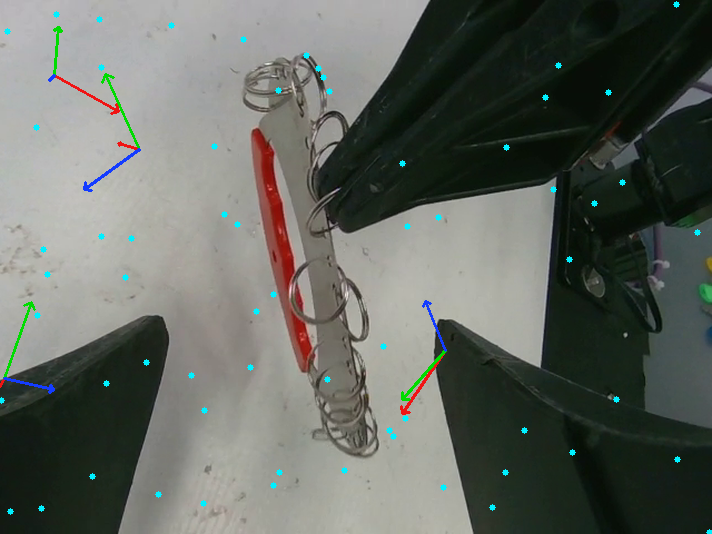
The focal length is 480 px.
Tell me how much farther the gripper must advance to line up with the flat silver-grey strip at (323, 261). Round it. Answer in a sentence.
The flat silver-grey strip at (323, 261) is 2 centimetres ahead.
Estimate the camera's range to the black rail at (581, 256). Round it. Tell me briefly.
Looks like 45 centimetres.
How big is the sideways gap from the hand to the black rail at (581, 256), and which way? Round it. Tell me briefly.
Should be 25 centimetres to the right.
